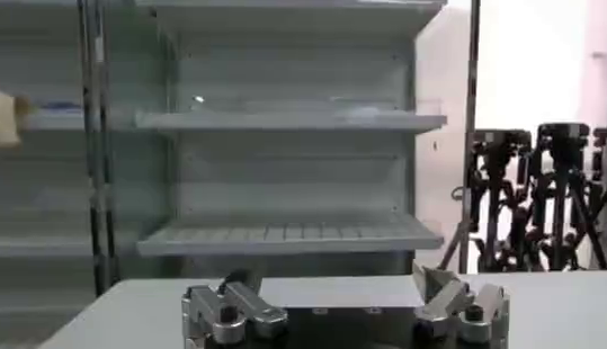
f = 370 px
Could you tell me how far apart the surface at (178, 294) and the surface at (262, 124) really are, in feet? Tell me briefly. -> Roughly 1.9 ft in a straight line.
please estimate depth for the surface at (178, 294)
Answer in feet. Answer in a sentence. -> I'd estimate 1.9 ft.
the depth at the surface at (456, 29), in feet? Answer in a sentence. -> The depth is 4.8 ft.
Let me know the depth of the surface at (225, 197). Answer in feet. Tell me briefly. -> Somewhere near 4.7 ft.
The surface at (517, 184) to the surface at (160, 94), how far, in feet? Answer in a sentence. -> That's roughly 4.0 ft.
